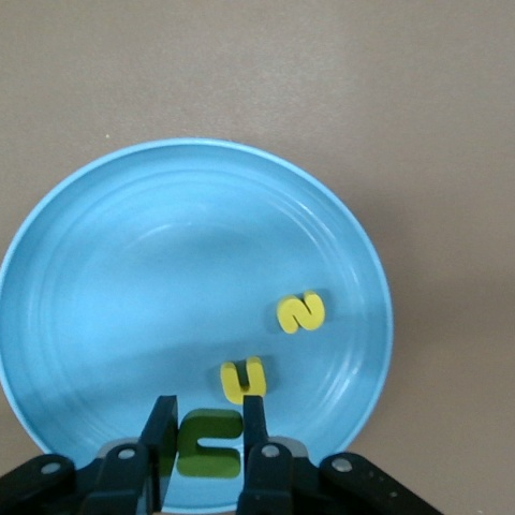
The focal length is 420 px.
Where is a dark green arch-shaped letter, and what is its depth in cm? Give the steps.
Pixel: (209, 424)
Endpoints: (207, 477), (211, 409)
Span in pixels = √((211 − 207)² + (477 − 409)²) = 68 px
True span ≈ 2.3 cm
Distance from the camera = focal length × true span / span in pixels = 420 × 2.3 / 68 = 14.2 cm
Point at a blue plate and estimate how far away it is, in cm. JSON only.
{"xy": [124, 299], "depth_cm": 21.8}
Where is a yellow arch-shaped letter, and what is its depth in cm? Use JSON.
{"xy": [245, 378], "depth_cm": 23.0}
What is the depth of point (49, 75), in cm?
20.0
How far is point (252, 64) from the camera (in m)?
0.20
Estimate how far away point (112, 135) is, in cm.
20.7
